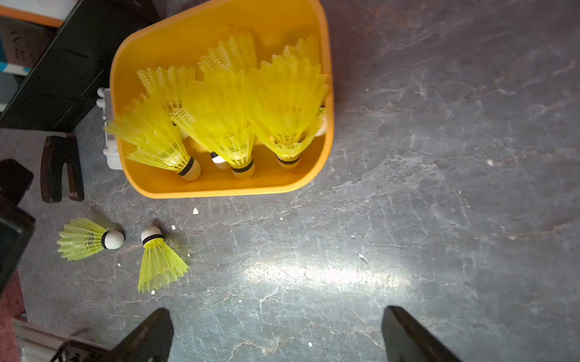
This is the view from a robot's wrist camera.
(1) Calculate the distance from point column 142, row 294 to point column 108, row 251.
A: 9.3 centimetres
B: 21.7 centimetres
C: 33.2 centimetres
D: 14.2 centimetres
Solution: A
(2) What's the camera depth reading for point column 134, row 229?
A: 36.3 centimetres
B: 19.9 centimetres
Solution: A
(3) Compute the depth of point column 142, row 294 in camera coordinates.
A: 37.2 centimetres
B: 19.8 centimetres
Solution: A
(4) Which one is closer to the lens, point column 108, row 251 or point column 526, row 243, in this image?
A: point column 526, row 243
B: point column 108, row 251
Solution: A
